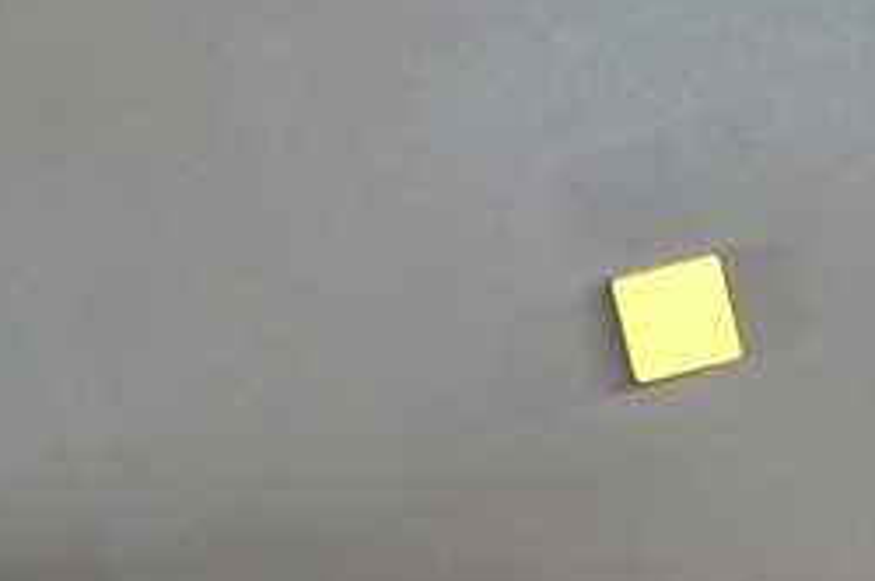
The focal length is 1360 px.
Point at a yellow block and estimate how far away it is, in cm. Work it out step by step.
Pixel: (670, 316)
Opposite edges: (618, 334), (734, 305)
Size in the image = sqrt((734 - 618)**2 + (334 - 305)**2) = 120 px
True size ~ 5.5 cm
Distance = focal length * true size / size in the image = 1360 * 5.5 / 120 = 62.3 cm
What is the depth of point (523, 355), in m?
0.667
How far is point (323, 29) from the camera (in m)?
0.643
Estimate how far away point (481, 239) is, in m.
0.659
